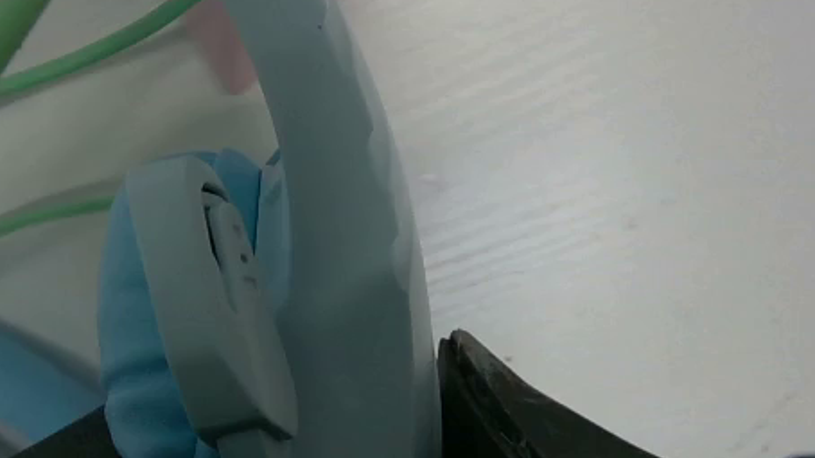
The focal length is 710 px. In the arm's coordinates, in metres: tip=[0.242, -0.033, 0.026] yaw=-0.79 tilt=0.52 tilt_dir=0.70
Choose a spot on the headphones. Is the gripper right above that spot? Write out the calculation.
Headphones: pixel (268, 397)
Spot straight below the gripper: (329, 347)
Offset right in the picture: about -0.009 m
Offset up in the picture: about 0.026 m, after correcting for the viewing angle (in raw pixels, the point is below the landing spot)
Picture right, in the arm's axes = (cos(yaw), sin(yaw)) = (cos(-0.79), sin(-0.79)) = (0.704, -0.710)
Picture up, in the arm's axes = (-sin(yaw), cos(yaw)) = (0.710, 0.704)
Move = offset right * picture right + offset up * picture up = -0.009 * (0.704, -0.710) + 0.026 * (0.710, 0.704) = (0.012, 0.025) m
Goal = tip + move = (0.242, -0.033) + (0.012, 0.025) = (0.254, -0.008) m
Length of the move = sqrt(0.012^2 + 0.025^2) = 0.028 m
Lined up (within 0.02 m)? 0.028 >= 0.02, so no
